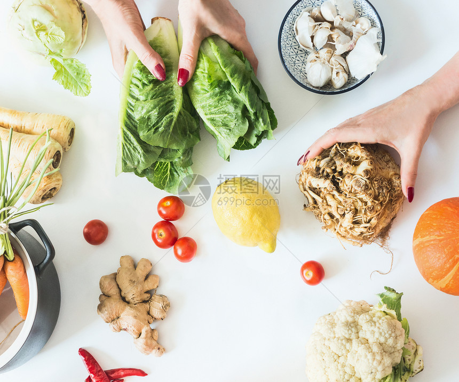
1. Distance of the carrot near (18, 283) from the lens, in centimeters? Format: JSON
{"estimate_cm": 60.0}
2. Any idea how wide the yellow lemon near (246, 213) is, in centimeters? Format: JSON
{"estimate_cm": 7.8}
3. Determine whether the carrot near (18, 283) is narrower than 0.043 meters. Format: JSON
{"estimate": true}
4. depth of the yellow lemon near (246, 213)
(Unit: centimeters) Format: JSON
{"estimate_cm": 61.9}
